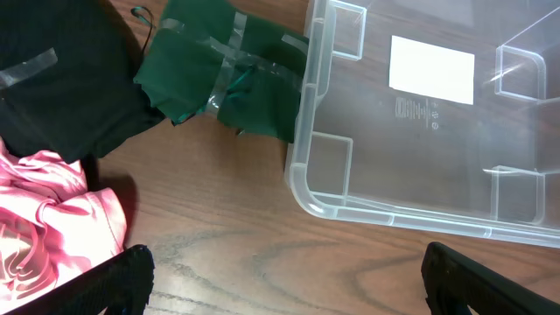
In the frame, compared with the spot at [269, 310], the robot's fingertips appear higher.
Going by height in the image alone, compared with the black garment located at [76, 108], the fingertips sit lower.
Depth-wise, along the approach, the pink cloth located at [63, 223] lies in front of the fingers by 11.4 cm.
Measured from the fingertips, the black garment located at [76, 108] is 24.6 cm away.
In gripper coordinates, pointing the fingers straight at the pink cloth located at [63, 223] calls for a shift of 18.1 cm to the left and 7.9 cm down.
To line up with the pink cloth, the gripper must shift left.
